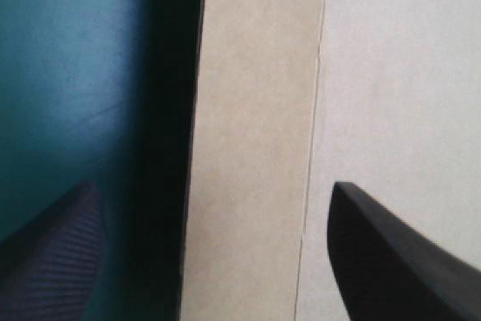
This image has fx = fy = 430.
The teal-green cover at (46, 69) lies ahead of the gripper tips, along the gripper axis, by 0.074 m.
To reach the teal-green cover at (46, 69), the hand has to go left.
In the wrist camera frame, the gripper points at the teal-green cover at (46, 69) by going up.
